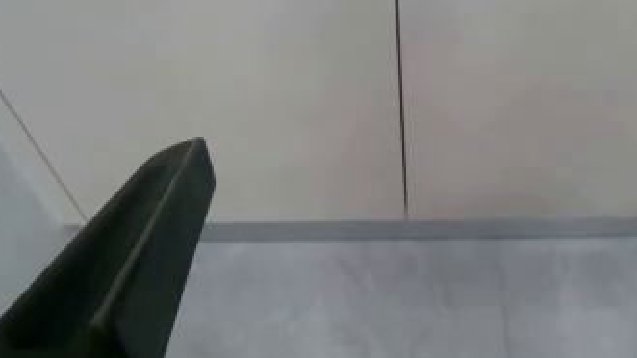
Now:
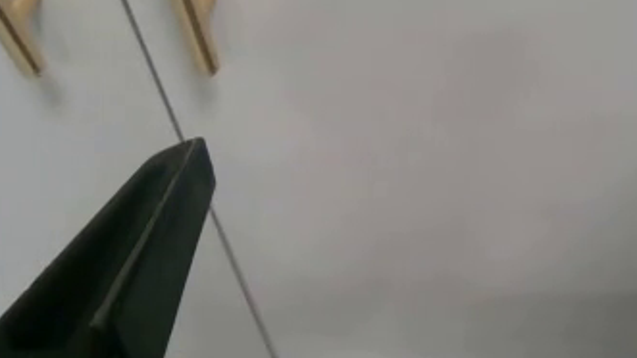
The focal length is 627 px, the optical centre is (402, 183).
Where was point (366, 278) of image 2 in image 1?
[482, 62]
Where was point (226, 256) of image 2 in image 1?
[384, 37]
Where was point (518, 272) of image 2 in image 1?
[592, 59]
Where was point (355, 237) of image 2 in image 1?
[483, 18]
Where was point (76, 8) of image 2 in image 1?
out of view
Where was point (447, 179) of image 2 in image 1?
out of view
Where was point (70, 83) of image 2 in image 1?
out of view
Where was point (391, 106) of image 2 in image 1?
out of view
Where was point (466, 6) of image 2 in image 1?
out of view
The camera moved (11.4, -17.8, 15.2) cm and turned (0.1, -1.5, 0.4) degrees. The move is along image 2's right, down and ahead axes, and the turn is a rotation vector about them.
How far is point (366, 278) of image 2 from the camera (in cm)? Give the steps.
Match in image 1: (482, 62)
Lens distortion: small
Corrected for the turn = (482, 62) rotated by (-0.1, 1.5, -0.4) degrees = (498, 62)
Shift in y = 62 − 278 = -216 px
Pixels from centre = 62 − 183 = -121 px
Depth = (focal length × move down − pixels from centre × move ahead) / shift = (627 × (-17.8) − (-121) × 15.2) / (-216) = (-11160.6 − (-1839.2)) / (-216) = -9321.4 / (-216) = 43.2 cm
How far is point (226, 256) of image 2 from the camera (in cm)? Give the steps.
Match in image 1: (384, 37)
Lens distortion: small
Corrected for the turn = (384, 37) rotated by (-0.1, 1.5, -0.4) degrees = (399, 38)
Shift in y = 38 − 256 = -218 px
Pixels from centre = 38 − 183 = -145 px
Depth = (focal length × move down − pixels from centre × move ahead) / shift = (627 × (-17.8) − (-145) × 15.2) / (-218) = (-11160.6 − (-2204)) / (-218) = -8956.6 / (-218) = 41.1 cm
